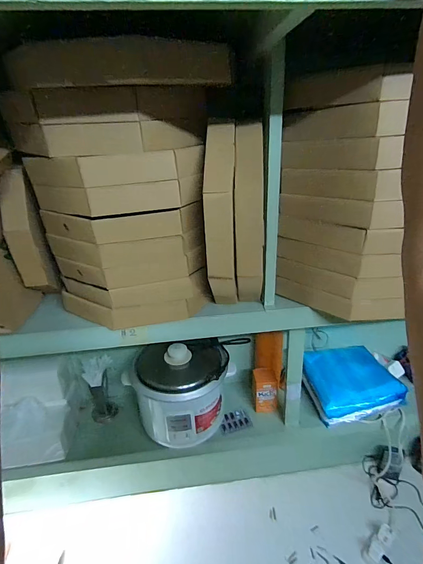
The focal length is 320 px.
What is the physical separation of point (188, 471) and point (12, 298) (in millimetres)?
946

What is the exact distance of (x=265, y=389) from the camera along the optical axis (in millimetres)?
877

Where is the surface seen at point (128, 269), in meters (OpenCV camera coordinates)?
(-0.132, -0.019, 0.510)

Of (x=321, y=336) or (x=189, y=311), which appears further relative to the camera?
(x=321, y=336)

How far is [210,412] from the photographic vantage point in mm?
791

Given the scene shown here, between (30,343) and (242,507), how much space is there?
1014 mm

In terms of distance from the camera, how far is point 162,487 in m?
1.150

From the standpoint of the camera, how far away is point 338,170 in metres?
0.465

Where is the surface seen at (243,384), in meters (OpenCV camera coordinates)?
(0.096, 0.310, 0.956)

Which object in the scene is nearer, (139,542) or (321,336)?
(321,336)

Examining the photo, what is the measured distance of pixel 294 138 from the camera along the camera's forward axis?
0.485 meters

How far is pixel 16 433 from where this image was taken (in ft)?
2.630

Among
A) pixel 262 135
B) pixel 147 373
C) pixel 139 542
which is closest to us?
pixel 262 135

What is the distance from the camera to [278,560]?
1009 mm

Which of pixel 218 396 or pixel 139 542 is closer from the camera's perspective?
pixel 218 396

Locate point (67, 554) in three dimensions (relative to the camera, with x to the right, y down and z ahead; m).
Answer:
(-0.465, 0.877, 1.014)

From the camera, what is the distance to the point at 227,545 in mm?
1066

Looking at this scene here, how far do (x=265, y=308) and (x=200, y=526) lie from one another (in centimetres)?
96.6

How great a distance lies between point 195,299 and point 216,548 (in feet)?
3.325

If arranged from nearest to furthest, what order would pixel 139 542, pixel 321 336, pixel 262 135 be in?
pixel 262 135
pixel 321 336
pixel 139 542

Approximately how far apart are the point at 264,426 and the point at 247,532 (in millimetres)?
505

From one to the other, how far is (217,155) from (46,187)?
0.260 metres

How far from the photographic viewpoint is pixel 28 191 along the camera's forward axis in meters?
0.517
